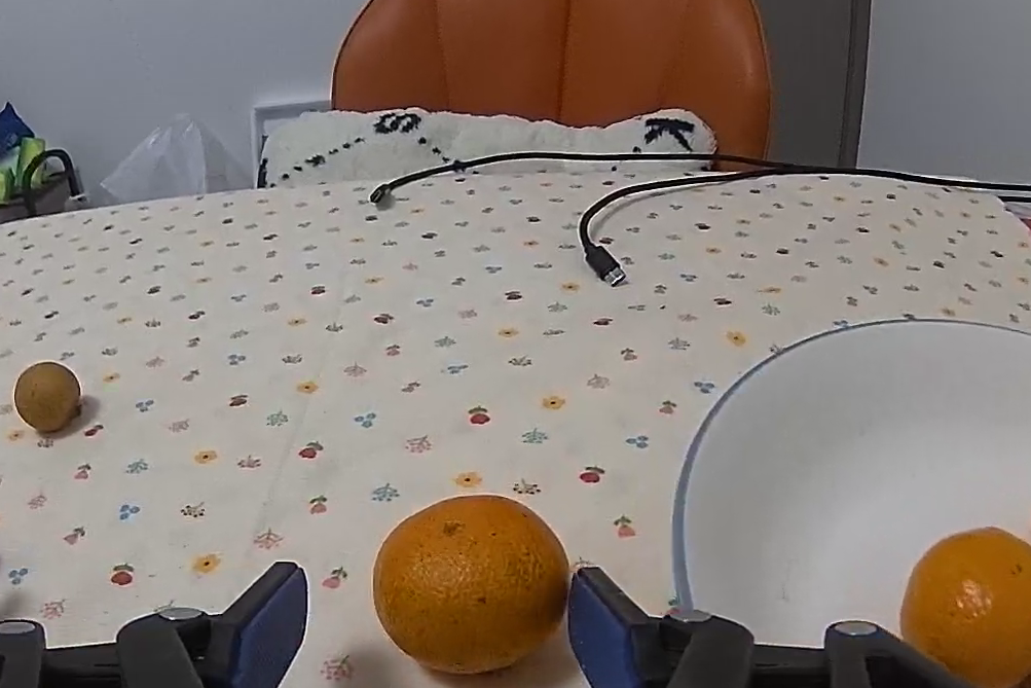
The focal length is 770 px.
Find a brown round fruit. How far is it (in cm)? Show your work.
Pixel: (469, 587)
Endpoints: (470, 496), (470, 673)
Size in the image = 673 - 496 = 177 px
True size: about 3.9 cm
Distance = focal length * true size / size in the image = 770 * 3.9 / 177 = 17.0 cm
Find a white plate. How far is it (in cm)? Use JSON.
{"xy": [869, 443], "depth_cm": 19.8}
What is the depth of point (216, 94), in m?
1.612
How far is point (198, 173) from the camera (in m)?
1.480
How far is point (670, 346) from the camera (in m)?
0.277
